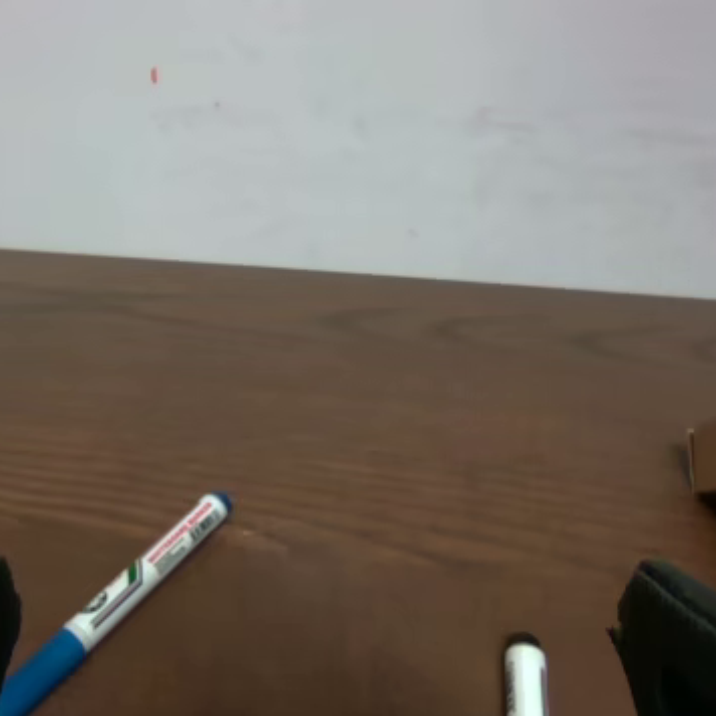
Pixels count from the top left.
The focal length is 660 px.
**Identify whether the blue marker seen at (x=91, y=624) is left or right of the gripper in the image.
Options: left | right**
left

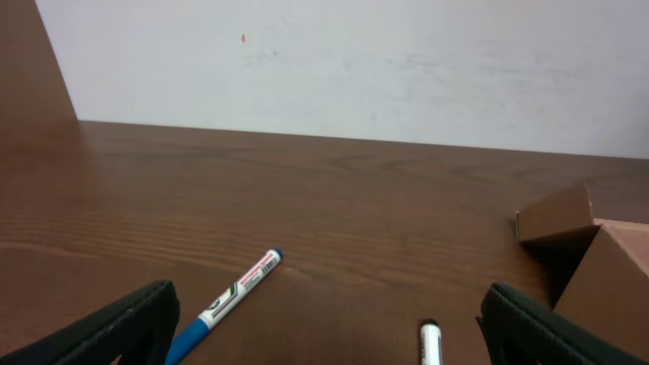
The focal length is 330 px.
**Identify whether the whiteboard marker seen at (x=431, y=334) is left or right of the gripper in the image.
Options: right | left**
right

